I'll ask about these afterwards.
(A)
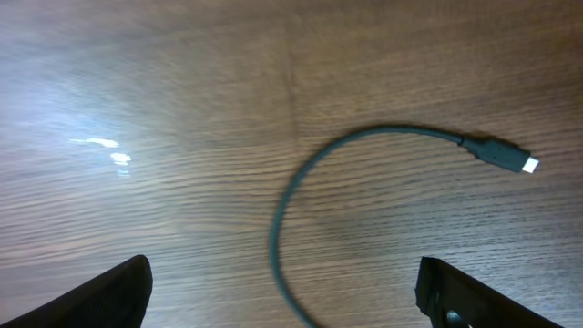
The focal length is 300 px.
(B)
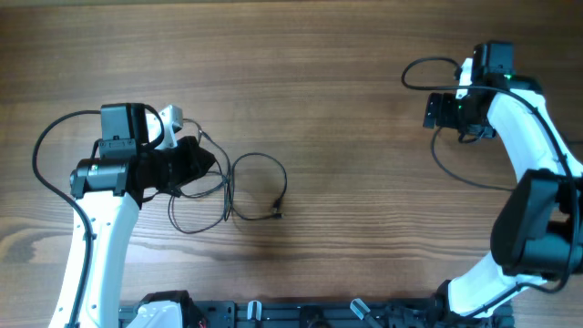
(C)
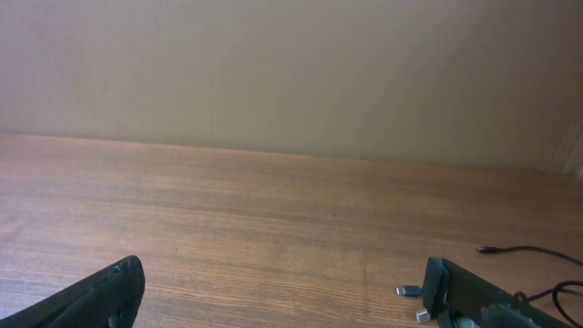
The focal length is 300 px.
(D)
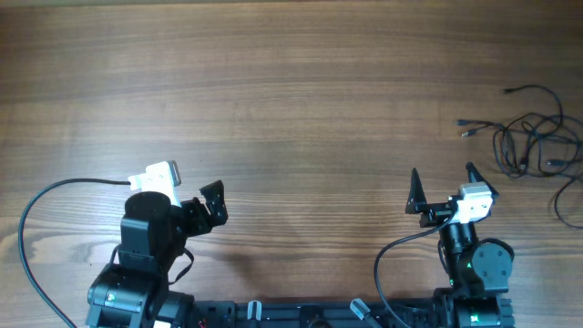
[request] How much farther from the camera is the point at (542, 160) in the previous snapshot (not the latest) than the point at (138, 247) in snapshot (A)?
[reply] 0.432 m
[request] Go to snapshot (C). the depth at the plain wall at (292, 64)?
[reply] 0.565 m
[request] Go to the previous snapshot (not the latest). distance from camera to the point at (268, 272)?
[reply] 0.335 m
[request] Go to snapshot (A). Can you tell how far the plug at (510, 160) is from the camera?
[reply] 0.151 m
